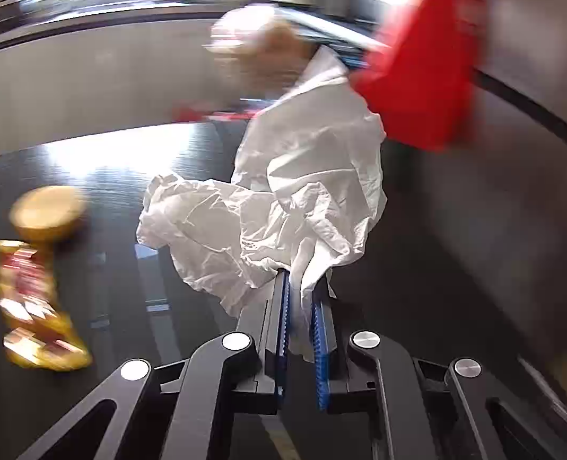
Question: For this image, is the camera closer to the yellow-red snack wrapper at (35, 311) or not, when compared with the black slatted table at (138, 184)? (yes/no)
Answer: Yes

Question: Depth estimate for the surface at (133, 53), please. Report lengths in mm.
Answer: 1340 mm

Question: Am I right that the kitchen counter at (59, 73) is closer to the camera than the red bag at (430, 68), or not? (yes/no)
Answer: No

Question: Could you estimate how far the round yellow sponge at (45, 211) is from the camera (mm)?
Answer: 305 mm

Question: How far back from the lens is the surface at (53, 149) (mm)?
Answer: 433 mm

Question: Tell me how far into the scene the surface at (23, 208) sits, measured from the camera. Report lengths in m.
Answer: 0.288 m

